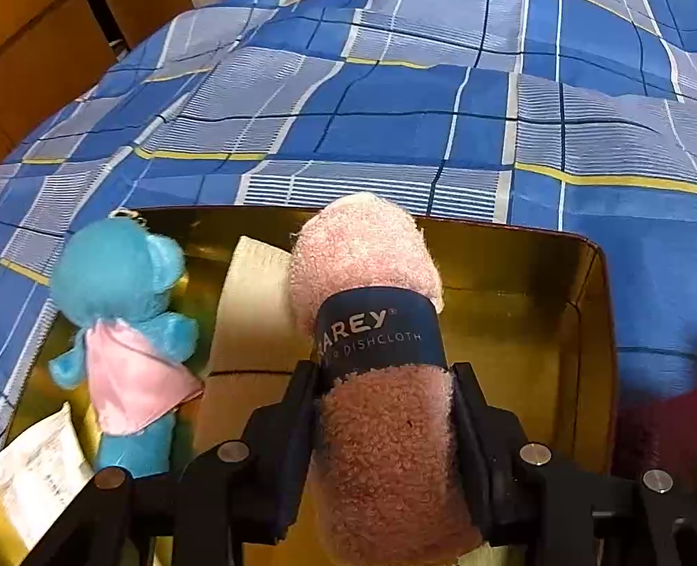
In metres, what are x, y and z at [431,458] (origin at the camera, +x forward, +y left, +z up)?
(0.092, -0.019, -0.042)

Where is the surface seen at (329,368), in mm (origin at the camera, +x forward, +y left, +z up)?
(114, 5, -23)

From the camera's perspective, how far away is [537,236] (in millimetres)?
157

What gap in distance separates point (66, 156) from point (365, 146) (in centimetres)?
42.2

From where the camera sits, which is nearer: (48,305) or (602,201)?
(602,201)

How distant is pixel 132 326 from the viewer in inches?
7.70

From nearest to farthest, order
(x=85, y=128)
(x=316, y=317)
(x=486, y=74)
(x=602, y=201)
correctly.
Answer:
(x=316, y=317), (x=602, y=201), (x=486, y=74), (x=85, y=128)

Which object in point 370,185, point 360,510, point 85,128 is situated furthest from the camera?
point 85,128

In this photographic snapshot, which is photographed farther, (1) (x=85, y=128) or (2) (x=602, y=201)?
(1) (x=85, y=128)

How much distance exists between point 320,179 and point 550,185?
0.148m

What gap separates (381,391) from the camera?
101 mm

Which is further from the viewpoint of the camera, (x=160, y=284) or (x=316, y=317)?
(x=160, y=284)

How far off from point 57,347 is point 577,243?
0.898ft

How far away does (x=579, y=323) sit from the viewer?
16.7 cm

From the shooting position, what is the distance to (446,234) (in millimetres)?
175

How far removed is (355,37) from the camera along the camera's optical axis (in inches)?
14.99

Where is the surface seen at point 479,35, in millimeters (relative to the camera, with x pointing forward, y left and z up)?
(357, -129, 250)

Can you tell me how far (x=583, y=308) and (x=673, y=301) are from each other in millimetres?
64

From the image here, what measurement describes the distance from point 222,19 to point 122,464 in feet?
1.883

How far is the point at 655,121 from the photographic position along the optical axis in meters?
0.231

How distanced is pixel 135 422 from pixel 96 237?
9.5 cm

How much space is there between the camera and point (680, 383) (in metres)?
0.150

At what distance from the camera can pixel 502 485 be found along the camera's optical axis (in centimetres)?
7.1
